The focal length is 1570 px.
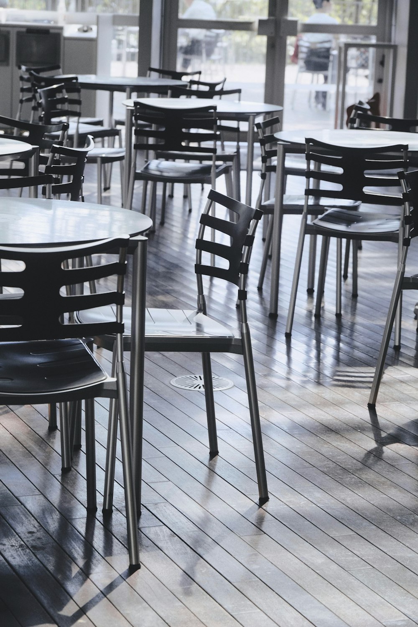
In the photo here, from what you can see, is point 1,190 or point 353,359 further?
point 1,190

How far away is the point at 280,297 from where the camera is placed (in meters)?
8.61

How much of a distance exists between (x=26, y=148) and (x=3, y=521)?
2.71 metres

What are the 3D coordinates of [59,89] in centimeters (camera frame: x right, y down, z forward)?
(-102, -154, 1079)

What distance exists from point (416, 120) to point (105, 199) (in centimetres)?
379

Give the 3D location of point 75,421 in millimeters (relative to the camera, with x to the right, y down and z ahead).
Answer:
(-433, 352, 5109)

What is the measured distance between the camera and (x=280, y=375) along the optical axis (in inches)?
256

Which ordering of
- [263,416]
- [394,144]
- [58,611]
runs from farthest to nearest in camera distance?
[394,144] > [263,416] > [58,611]

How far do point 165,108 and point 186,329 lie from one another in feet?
15.2

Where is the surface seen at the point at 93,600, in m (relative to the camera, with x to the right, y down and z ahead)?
(-0.27, 0.66, 3.63)

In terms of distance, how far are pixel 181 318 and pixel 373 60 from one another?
12038 millimetres

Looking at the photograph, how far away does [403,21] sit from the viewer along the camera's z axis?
16.0 metres

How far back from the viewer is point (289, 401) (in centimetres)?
598

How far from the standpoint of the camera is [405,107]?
1621cm

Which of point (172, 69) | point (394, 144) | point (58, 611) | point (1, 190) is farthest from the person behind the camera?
point (172, 69)

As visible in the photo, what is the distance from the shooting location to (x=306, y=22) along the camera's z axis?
53.7 feet

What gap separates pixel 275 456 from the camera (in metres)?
5.14

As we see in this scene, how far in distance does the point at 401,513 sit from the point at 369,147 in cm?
269

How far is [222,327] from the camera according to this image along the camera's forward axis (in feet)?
15.4

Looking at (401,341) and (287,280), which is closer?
(401,341)

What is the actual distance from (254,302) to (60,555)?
4545mm

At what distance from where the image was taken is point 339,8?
1634cm

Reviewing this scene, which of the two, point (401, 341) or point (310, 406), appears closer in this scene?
point (310, 406)
